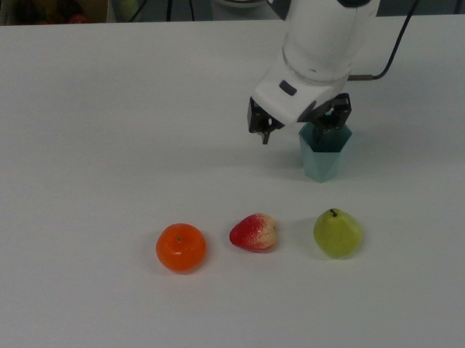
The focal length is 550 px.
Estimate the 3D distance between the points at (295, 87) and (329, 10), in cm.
12.2
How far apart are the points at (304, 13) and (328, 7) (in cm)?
3.4
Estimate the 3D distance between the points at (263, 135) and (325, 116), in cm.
9.6
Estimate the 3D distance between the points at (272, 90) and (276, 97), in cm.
1.0
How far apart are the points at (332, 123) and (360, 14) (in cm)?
28.0
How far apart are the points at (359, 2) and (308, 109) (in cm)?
15.4
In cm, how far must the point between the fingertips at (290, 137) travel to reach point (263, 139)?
4.5
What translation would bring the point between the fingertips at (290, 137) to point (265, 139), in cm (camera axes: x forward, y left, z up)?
-2.7, 3.7, -0.7
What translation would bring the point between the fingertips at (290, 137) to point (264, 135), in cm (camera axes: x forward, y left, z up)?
-2.9, 3.9, -0.3
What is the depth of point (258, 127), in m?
0.783
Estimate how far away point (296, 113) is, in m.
0.635
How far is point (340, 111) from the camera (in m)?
0.773
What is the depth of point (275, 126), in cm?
77.6
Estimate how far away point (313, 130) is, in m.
0.851
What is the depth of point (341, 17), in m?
0.534
